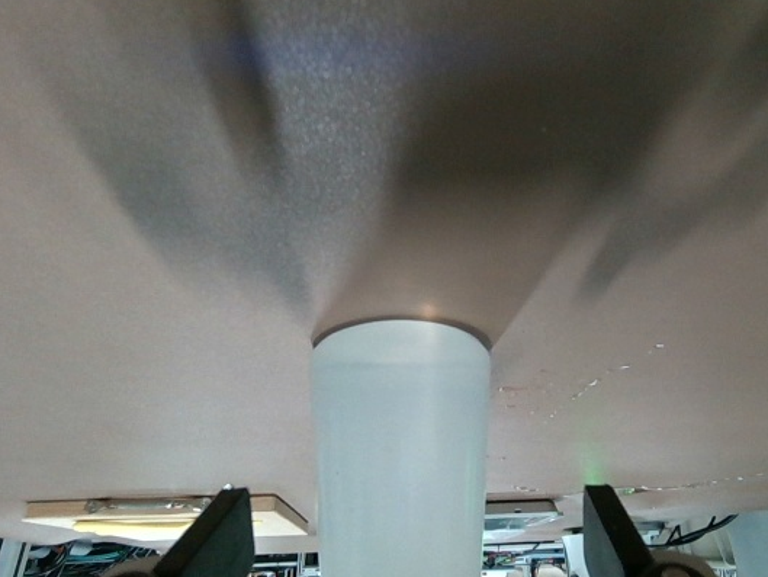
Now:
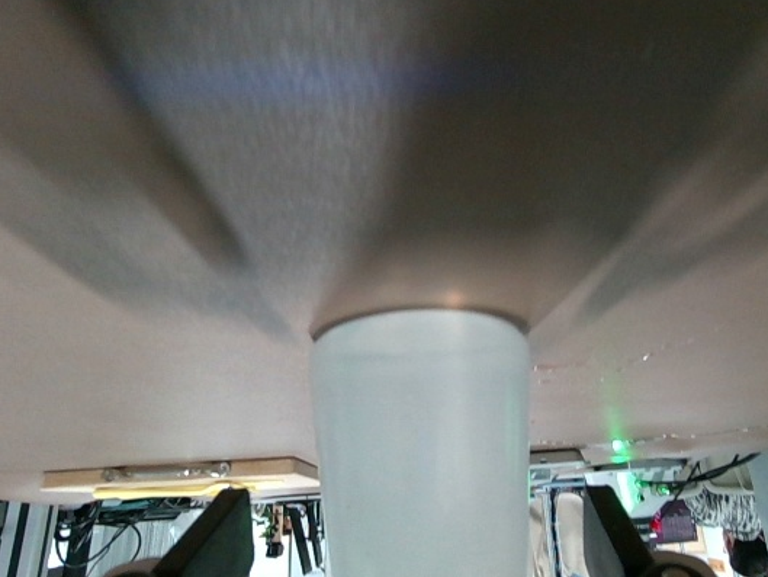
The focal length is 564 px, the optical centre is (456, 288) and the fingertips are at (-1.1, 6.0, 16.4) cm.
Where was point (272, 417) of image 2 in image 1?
[263, 437]
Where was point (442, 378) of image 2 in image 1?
[418, 391]
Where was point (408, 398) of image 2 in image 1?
[390, 410]
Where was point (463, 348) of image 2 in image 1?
[436, 360]
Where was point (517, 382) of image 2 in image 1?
[480, 401]
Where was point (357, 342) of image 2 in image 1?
[351, 348]
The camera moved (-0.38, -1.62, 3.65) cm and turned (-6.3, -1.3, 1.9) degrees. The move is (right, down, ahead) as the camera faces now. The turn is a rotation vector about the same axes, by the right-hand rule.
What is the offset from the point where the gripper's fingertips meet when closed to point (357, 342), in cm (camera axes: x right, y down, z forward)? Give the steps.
Match in image 1: (351, 348)
Lens distortion: small
Without the rotation = (351, 348) rotated by (6.3, 1.3, -1.9) degrees = (366, 289)
Shift in y = 289 - 342 = -53 px
Pixels from centre = 289 - 288 = 1 px
Depth = (focal length * move down - pixels from centre * move ahead) / shift = (564 * (-1.62) - 1 * 3.65) / (-53) = (-913.68 - 3.65) / (-53) = -917.33 / (-53) = 17.3 cm
Right of the camera = (x - centre x) * depth / focal length = (357 - 456) * 17.3 / 564 = -3.0 cm
Down from the camera = (y - centre y) * depth / focal length = (342 - 288) * 17.3 / 564 = 1.7 cm
Offset = (right, down, depth) - fingertips = (-3.0, 1.7, 17.3) - (-1.1, 6.0, 16.4) = (-1.9, -4.3, 0.9) cm
Between the fingers? no
